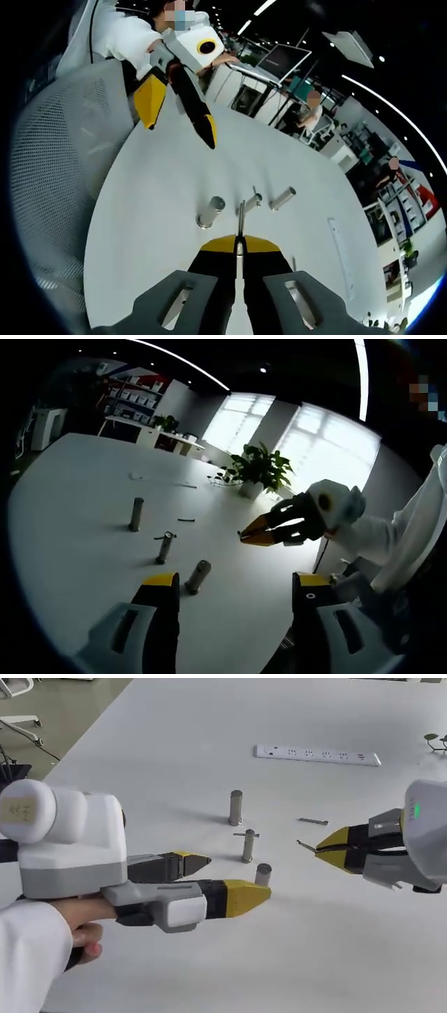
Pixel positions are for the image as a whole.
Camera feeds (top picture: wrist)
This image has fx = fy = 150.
Which is closest to the camera between the surface at (303, 155) and the surface at (300, 234)?

surface at (300, 234)

distance camera the surface at (138, 275)
(in centimetres) Number only.

12.2

Where along the depth axis is the surface at (140, 180), counting from the camera? (in centimetres) Number only.

21.2

Let me know the depth of the surface at (299, 122). (in centimetres) Number only.

185.2

What's the z-distance of the surface at (263, 204) from the camera? (in centimetres) Number only.

30.5

Could you work out the distance between the surface at (148, 177) and the surface at (263, 204)? (in centimetres) Number only.

23.0

Judging from the image, how far is the surface at (300, 234) from the surface at (140, 180)? (in centimetres) Number only.

34.3

Depth to the surface at (148, 177), please. (in centimetres) Number only.

22.3

